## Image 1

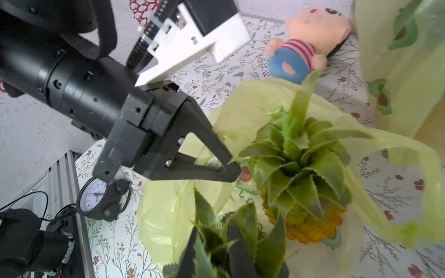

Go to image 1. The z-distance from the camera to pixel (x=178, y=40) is 13.5 cm.
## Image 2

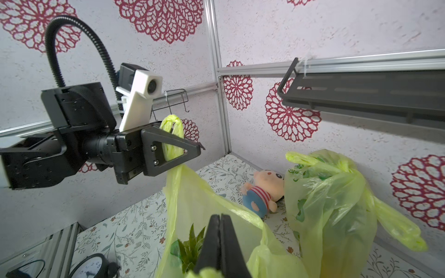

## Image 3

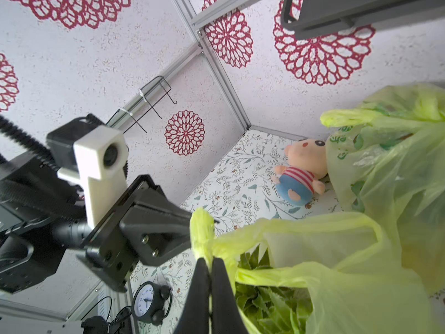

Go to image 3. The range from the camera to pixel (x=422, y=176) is 20.8 cm.
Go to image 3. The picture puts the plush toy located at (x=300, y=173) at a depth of 46.6 cm.
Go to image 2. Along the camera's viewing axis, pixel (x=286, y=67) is 46.7 cm out.
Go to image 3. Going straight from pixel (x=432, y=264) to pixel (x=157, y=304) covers 55.9 cm.
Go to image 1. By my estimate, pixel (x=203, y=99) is 51.2 cm from the camera.
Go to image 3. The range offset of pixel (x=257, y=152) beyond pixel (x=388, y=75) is 33.9 cm.
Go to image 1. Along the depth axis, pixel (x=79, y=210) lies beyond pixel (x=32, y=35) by 28.7 cm.
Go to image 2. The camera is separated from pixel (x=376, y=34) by 31.9 cm.
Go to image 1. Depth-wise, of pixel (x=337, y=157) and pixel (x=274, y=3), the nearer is pixel (x=337, y=157).
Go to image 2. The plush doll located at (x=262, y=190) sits 51.6 cm from the camera.
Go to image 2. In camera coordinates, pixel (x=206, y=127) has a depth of 84.5 cm.
